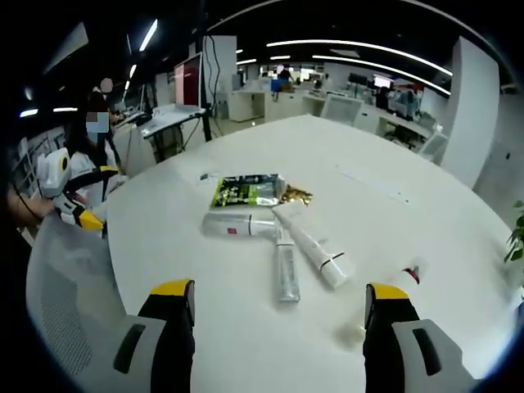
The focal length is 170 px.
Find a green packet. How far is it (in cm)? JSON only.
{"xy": [251, 190], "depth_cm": 37.7}
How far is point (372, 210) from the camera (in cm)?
34.0
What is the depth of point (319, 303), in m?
0.200
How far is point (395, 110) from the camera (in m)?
2.144
